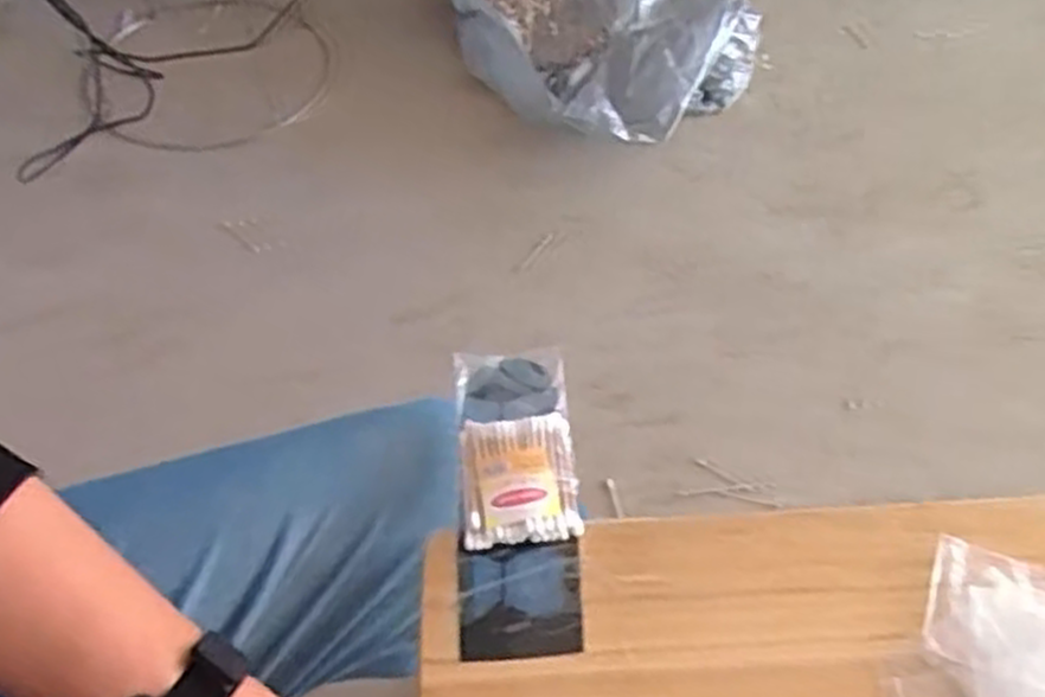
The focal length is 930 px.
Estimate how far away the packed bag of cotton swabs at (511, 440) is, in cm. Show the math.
Edges: (515, 356), (523, 544)
Physical size ≈ 10.4 cm
Apparent size = √((523 − 515)² + (544 − 356)²) = 188 px
Depth = focal length × physical size ÷ apparent size = 930 × 10.4 ÷ 188 = 51.4 cm
